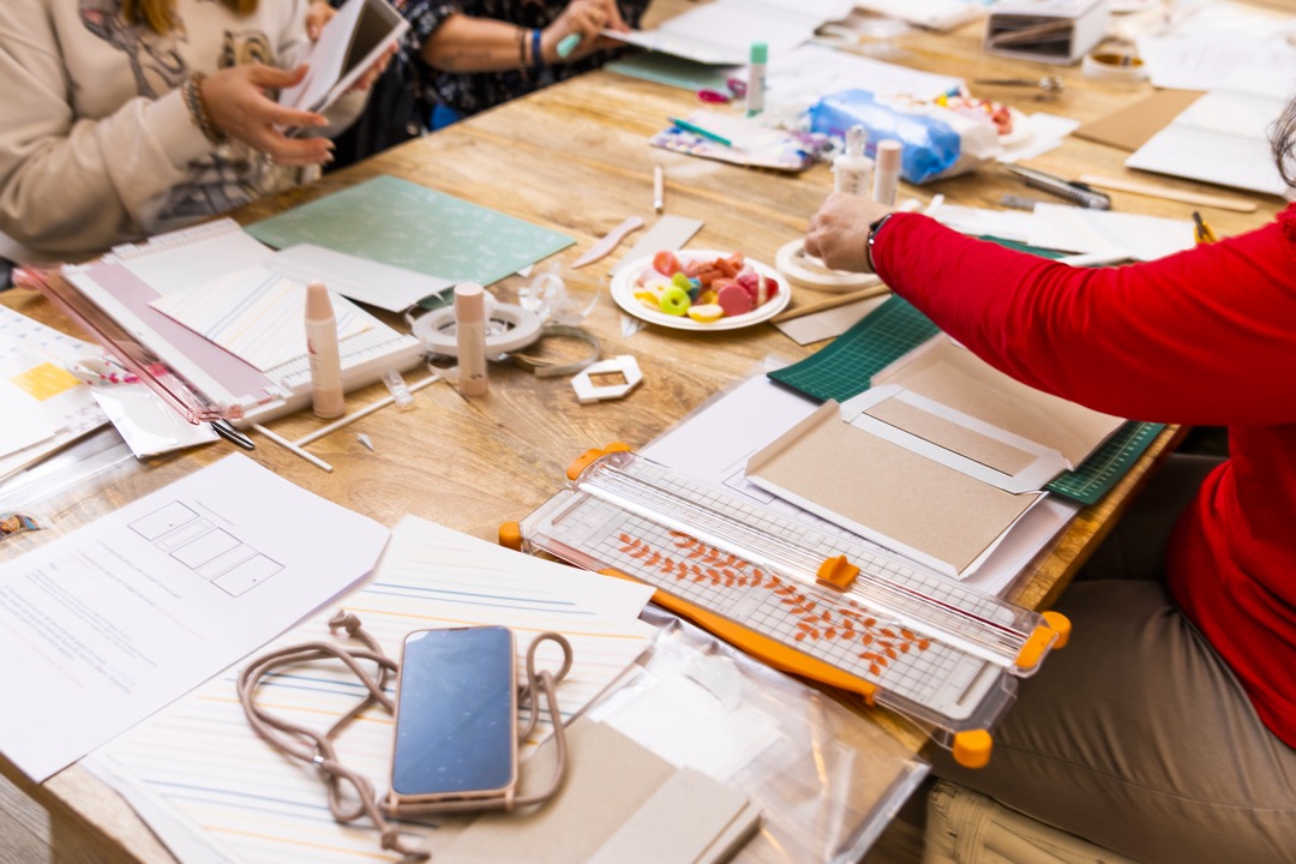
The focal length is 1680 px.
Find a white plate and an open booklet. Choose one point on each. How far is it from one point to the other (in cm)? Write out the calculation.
White plate: pixel (683, 321), depth ~ 168.4 cm
Open booklet: pixel (930, 455), depth ~ 151.1 cm
Gap across the image ~ 25.6 cm
Depth gap = 168.4 - 151.1 = 17.3 cm
Distance = sqrt(gap across the image**2 + depth gap**2) = sqrt(25.6**2 + 17.3**2) = 30.9 cm
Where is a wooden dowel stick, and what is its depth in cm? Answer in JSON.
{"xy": [1169, 193], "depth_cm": 201.4}
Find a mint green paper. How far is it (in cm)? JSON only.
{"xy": [415, 231], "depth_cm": 184.2}
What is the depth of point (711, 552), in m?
1.383
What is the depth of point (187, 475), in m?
1.461
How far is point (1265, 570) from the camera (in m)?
1.463
